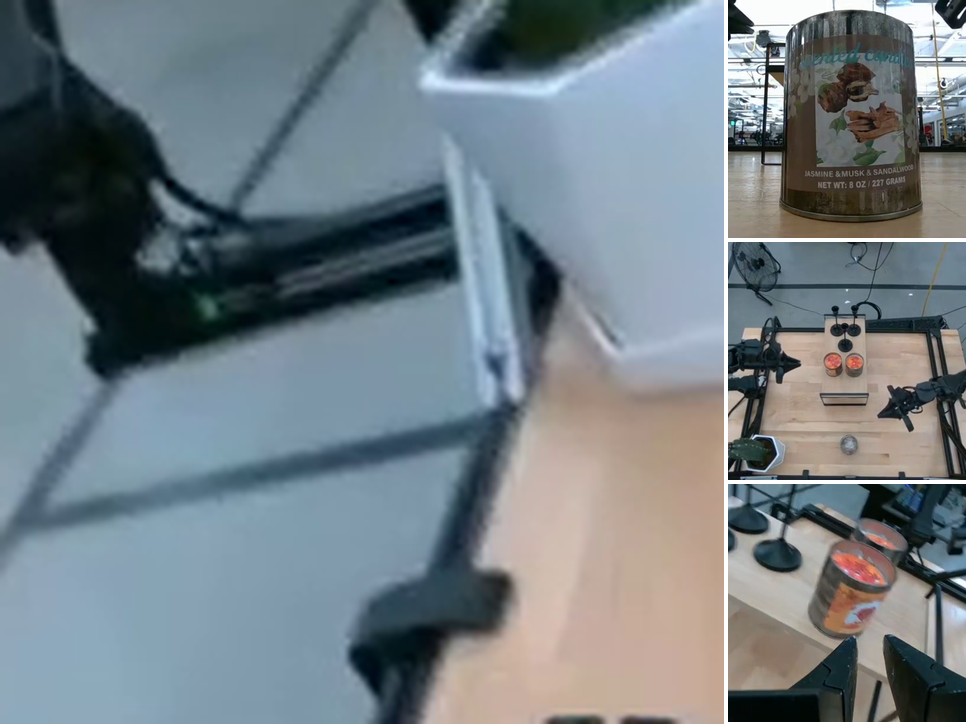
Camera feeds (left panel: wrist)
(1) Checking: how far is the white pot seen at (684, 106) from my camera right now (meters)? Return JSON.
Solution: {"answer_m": 0.509}
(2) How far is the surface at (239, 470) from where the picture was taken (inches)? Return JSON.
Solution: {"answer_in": 95.0}
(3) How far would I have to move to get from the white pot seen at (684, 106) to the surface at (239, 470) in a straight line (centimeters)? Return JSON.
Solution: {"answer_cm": 194.4}
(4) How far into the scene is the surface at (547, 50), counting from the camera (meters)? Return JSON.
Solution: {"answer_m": 0.543}
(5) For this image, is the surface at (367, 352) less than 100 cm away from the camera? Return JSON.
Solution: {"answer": false}
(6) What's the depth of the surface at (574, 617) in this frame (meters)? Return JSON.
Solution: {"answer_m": 0.505}
